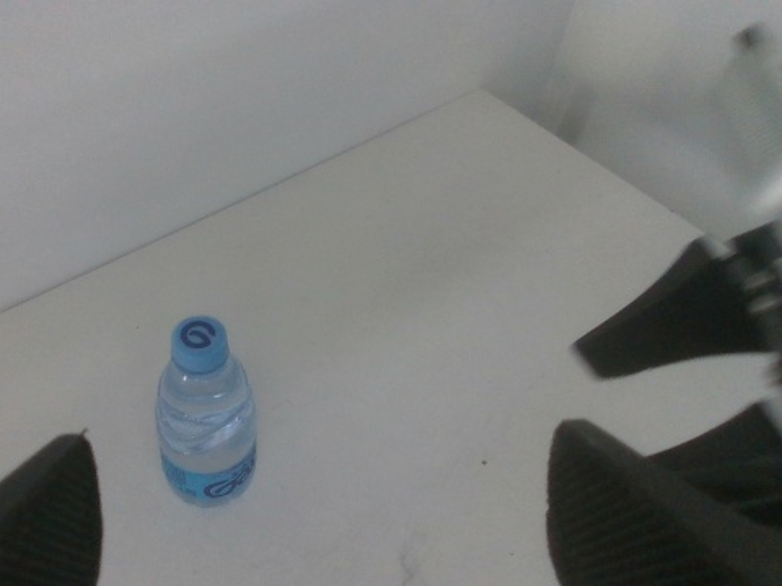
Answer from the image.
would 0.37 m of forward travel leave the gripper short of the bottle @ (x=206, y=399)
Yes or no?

No

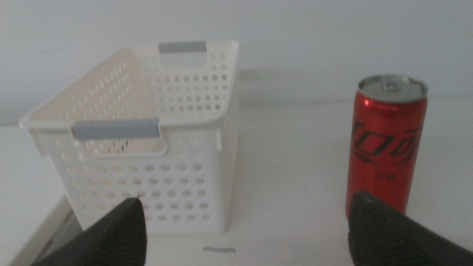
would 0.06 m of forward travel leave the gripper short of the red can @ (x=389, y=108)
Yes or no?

Yes

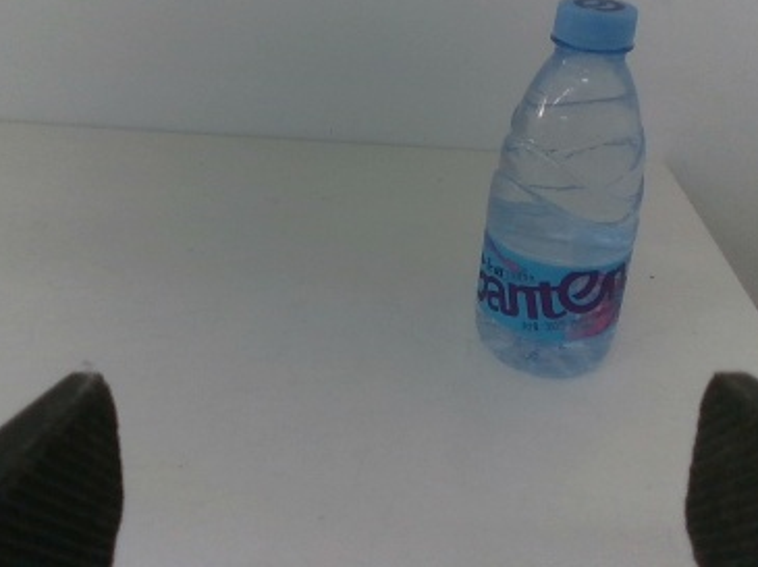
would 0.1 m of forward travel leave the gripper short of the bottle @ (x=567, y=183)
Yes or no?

Yes

